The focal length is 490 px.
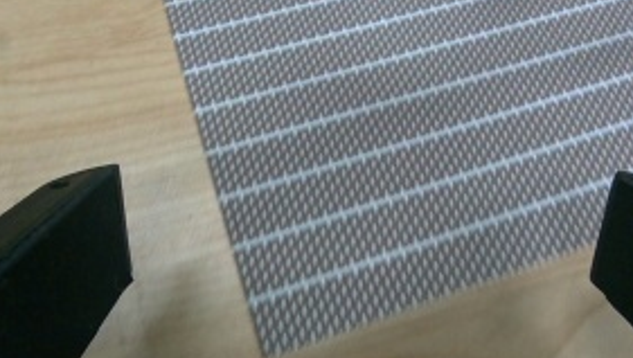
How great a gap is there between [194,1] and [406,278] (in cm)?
9.9

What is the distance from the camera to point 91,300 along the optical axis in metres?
0.078

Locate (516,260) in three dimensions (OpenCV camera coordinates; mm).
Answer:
(46, 19, 113)

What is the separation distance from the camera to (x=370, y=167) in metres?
0.122

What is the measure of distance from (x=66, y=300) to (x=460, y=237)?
8.3 cm

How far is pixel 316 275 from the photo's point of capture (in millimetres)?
111

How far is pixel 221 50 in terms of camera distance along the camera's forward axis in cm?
13.6

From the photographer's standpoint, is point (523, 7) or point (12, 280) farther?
point (523, 7)

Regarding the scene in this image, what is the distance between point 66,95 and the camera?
130 mm

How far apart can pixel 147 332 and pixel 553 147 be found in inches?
4.23

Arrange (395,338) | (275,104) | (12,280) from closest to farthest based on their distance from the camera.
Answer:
(12,280), (395,338), (275,104)

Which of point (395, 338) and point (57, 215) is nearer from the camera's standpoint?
point (57, 215)

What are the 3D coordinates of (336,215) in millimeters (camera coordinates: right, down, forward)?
(5, 9, 117)

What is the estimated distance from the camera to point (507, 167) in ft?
0.402

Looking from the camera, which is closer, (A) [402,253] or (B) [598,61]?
(A) [402,253]

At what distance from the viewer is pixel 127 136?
125 mm

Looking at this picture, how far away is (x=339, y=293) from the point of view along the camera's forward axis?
0.110m

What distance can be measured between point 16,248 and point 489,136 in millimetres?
107

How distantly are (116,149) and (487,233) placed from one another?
94mm

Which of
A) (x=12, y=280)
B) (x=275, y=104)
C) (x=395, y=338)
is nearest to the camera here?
(x=12, y=280)

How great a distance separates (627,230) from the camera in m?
0.083

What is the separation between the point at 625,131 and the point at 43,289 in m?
0.135

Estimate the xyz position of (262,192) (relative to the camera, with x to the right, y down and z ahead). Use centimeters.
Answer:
(-1.3, 0.3, 11.9)
